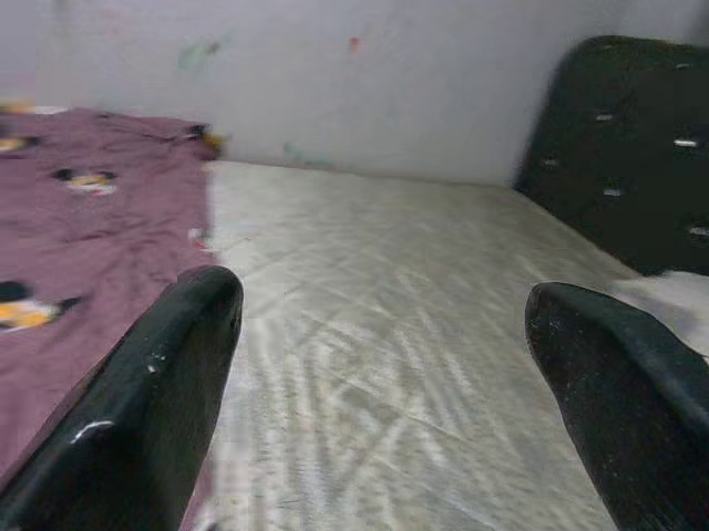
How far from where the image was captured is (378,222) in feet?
3.821

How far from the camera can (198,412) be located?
78 millimetres

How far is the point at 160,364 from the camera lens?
65 mm

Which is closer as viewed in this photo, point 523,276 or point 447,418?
point 447,418

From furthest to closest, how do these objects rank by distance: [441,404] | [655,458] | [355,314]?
[355,314], [441,404], [655,458]

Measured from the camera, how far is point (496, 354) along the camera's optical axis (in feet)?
2.565

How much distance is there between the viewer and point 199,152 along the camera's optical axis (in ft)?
4.028

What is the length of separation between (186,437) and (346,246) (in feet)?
3.094

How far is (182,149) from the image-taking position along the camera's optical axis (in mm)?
1193

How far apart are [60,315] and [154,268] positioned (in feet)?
0.552

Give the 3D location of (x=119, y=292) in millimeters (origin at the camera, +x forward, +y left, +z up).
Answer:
(681, 360, -39)

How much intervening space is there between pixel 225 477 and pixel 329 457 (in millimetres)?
120

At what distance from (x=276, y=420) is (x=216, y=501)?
0.122 meters

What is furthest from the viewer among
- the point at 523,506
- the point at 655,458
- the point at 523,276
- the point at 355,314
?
the point at 523,276

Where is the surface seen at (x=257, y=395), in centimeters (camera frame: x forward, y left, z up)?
(59.7, 13.3, -17.0)

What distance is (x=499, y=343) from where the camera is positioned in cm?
81.4

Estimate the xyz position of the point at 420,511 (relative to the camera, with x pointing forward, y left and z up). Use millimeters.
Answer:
(501, -69, -272)

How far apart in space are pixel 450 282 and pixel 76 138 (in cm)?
93.2

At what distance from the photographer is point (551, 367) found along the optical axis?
0.092 meters

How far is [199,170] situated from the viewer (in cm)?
115.9

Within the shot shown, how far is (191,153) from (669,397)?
50.51 inches

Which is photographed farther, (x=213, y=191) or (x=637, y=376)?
(x=213, y=191)
